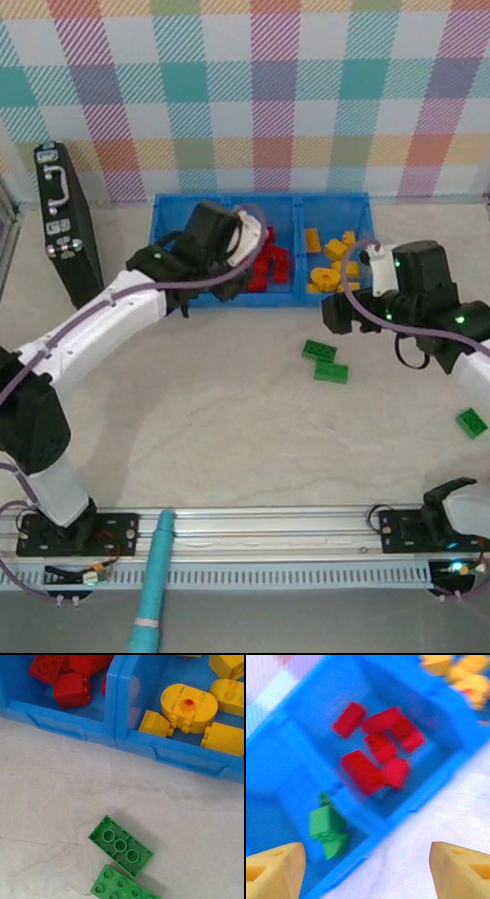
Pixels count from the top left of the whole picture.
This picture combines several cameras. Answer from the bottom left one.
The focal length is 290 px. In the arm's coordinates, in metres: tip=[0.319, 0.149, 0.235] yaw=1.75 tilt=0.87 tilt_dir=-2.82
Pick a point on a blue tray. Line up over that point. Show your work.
Blue tray: at (55, 720)
Where the gripper would land: (141, 884)
Error right in the picture ≈ -0.084 m
Error up in the picture ≈ 0.172 m
Picture right, in the arm's axes = (cos(yaw), sin(yaw)) = (cos(1.75), sin(1.75)) = (-0.178, 0.984)
Picture up, in the arm's axes = (-sin(yaw), cos(yaw)) = (-0.984, -0.178)
Move = error right × picture right + error up × picture up = -0.084 × (-0.178, 0.984) + 0.172 × (-0.984, -0.178) = (-0.154, -0.113) m
New position = tip + move = (0.319, 0.149) + (-0.154, -0.113) = (0.165, 0.036) m
Length of the move = √((-0.154)² + (-0.113)²) = 0.191 m
Already lined up (within 0.02 m)? 0.191 ≥ 0.02, so no
